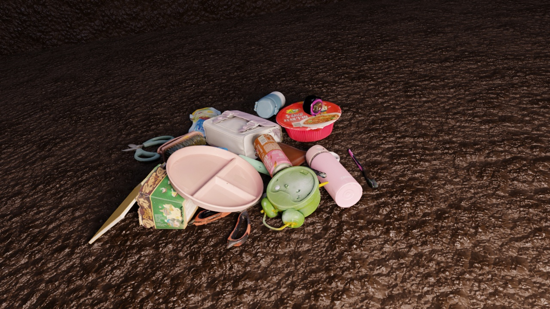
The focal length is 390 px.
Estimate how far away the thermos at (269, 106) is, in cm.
124.9
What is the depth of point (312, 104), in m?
1.105
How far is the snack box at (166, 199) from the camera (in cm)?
90.1
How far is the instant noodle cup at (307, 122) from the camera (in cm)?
117.1
